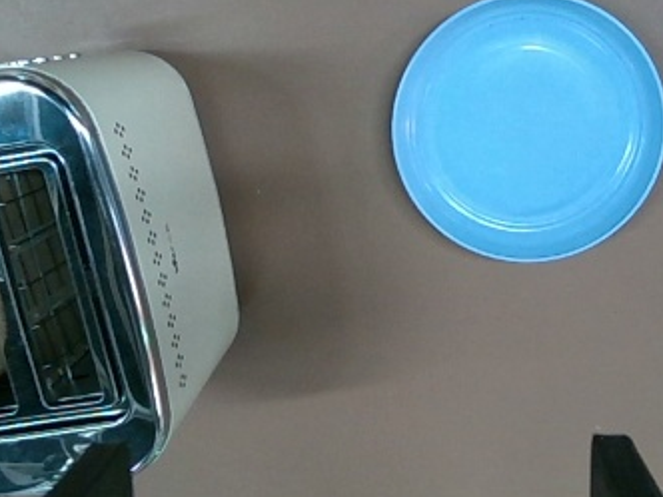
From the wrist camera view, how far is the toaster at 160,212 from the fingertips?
0.343 m
